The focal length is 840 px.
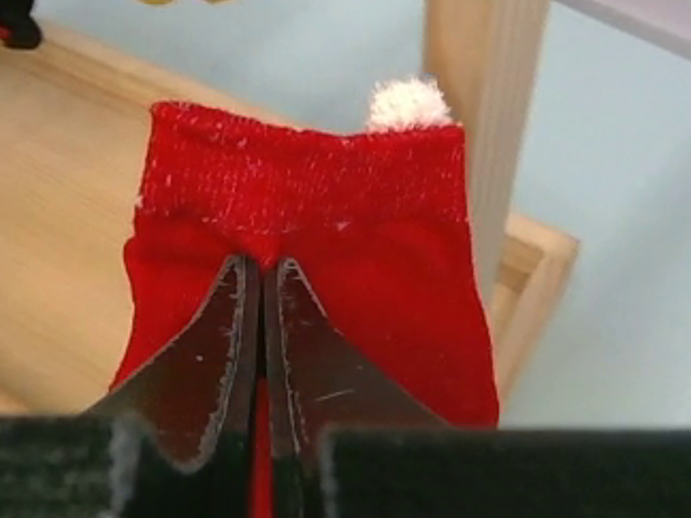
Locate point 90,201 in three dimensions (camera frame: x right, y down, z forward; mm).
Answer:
(-166, -37, 529)

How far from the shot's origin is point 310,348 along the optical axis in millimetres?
100

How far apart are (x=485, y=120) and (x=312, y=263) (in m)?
0.096

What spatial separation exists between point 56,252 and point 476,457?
0.507 metres

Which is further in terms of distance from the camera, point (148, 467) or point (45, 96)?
point (45, 96)

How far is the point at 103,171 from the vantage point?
54.3 cm

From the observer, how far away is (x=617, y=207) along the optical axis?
0.521 meters

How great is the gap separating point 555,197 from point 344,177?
0.397m

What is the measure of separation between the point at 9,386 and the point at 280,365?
1.323 ft

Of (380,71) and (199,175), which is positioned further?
(380,71)

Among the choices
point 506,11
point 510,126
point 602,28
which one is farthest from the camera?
point 602,28

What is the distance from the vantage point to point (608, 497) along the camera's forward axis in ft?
0.114

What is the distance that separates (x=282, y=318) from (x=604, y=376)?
0.377m

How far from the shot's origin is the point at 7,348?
467 millimetres

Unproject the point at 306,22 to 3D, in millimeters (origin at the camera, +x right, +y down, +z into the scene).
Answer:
(-31, -182, 630)

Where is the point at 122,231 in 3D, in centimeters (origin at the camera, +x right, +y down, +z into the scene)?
(-14.0, -1.7, 51.5)

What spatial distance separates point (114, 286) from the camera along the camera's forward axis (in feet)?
1.614

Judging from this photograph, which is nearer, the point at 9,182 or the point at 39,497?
the point at 39,497

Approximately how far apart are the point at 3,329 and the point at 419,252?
0.386m

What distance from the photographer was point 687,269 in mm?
494

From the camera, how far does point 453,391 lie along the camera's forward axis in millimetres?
151

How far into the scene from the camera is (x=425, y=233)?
157mm

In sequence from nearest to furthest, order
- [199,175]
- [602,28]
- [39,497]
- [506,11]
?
[39,497], [199,175], [506,11], [602,28]
